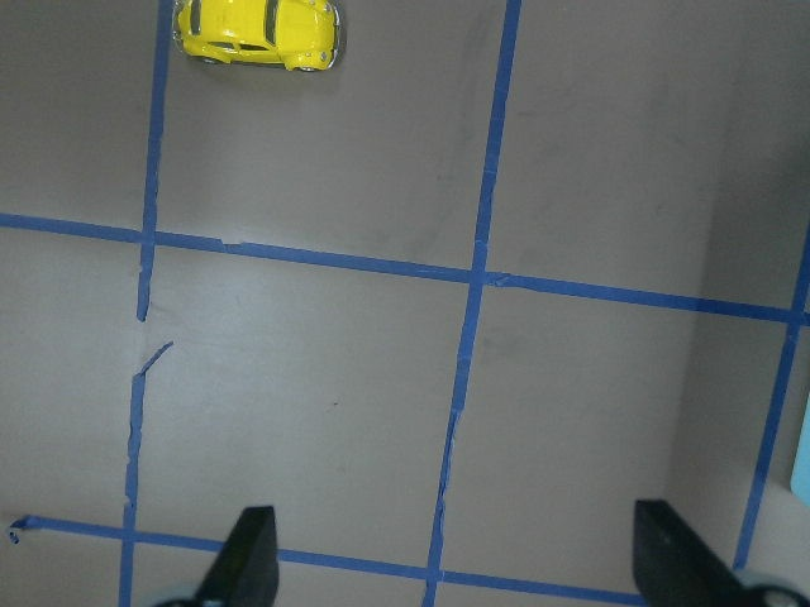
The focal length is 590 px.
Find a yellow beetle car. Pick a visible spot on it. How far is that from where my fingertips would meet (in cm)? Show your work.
Where the fingertips would meet: pixel (452, 519), depth ~ 16.0 cm
Yellow beetle car: pixel (260, 32), depth ~ 38.6 cm
Forward = object depth - fingertip depth = 38.6 - 16.0 = 22.6 cm
Right of the fingertips ~ -11.2 cm
Down from the fingertips ~ -23.7 cm
Distance = sqrt(forward**2 + right**2 + down**2) = sqrt(22.6**2 + (-11.2)**2 + (-23.7)**2) = 34.6 cm
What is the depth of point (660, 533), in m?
0.130
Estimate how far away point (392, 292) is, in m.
0.436
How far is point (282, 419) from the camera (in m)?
0.453
